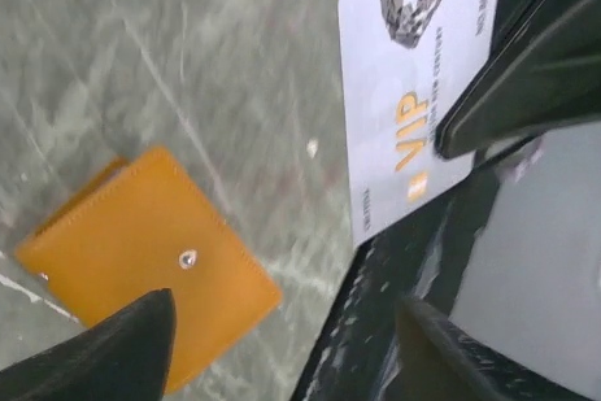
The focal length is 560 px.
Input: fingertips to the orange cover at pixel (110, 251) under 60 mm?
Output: No
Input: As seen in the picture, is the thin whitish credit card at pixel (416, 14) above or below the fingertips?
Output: Above
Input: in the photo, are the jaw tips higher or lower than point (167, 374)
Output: Higher
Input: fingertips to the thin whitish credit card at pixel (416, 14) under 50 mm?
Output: No
